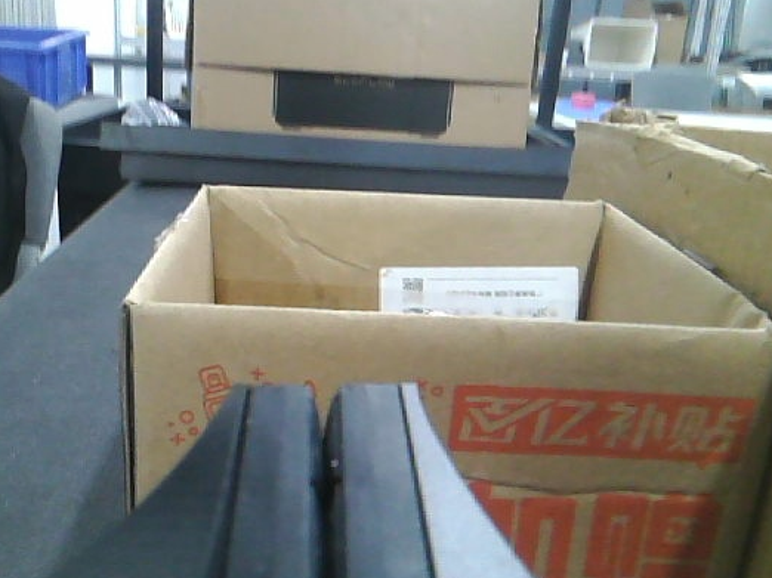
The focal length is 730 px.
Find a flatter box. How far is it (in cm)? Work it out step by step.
Pixel: (608, 433)
Opposite edges: (131, 291), (762, 451)
Size in pixels = √((762 − 131)² + (451 − 291)²) = 651 px
Real size ≈ 21.1 cm
Depth = focal length × real size ÷ size in pixels = 730 × 21.1 ÷ 651 = 23.7 cm
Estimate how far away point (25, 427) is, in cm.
44.5
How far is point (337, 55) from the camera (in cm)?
98.5
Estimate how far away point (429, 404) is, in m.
0.235
